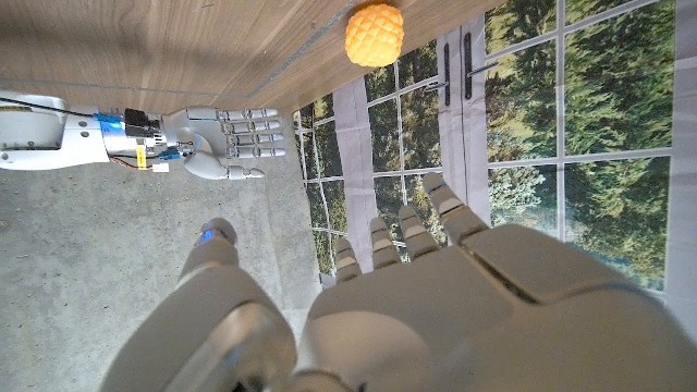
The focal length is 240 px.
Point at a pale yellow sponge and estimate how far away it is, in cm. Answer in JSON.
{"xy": [374, 28], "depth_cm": 38.2}
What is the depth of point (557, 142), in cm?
42.6
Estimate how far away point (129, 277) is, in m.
0.75
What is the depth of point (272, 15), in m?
0.39
